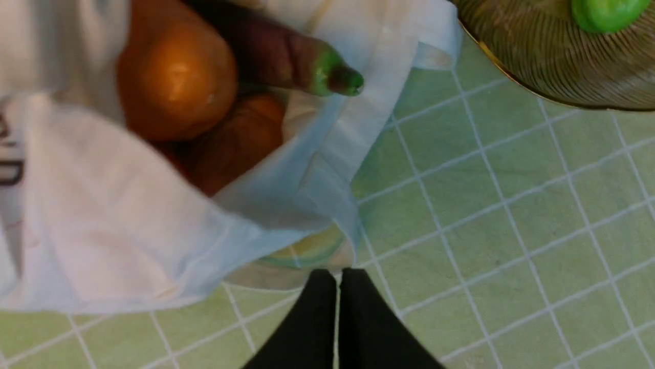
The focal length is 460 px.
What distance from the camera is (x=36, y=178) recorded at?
149mm

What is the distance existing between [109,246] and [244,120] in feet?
0.279

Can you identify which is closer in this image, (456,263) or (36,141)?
(36,141)

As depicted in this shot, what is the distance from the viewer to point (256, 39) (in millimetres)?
210

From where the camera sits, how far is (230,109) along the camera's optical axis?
8.61 inches

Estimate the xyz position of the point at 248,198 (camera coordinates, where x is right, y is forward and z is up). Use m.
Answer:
(-0.034, 0.193, -0.003)

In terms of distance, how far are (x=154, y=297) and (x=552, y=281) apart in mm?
264

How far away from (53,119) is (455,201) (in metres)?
0.244

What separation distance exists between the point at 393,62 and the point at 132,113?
157mm

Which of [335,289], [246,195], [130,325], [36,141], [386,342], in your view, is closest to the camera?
[386,342]

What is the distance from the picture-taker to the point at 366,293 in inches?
3.97

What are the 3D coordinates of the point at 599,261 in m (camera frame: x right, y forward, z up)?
(0.188, 0.324, -0.050)

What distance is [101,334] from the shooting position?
0.290 meters

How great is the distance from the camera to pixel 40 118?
0.141m

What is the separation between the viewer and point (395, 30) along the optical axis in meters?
0.271

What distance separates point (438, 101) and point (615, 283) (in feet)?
0.582

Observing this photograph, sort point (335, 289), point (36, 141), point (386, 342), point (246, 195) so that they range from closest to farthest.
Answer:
point (386, 342) → point (335, 289) → point (36, 141) → point (246, 195)

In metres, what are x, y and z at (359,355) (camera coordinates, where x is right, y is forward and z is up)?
(0.005, 0.082, -0.029)

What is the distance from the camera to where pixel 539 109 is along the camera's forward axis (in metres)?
0.323

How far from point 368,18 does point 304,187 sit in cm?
11.5

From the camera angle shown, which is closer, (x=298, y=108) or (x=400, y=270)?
(x=298, y=108)

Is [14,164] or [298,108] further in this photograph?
[298,108]

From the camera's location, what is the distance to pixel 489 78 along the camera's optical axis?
32.0cm
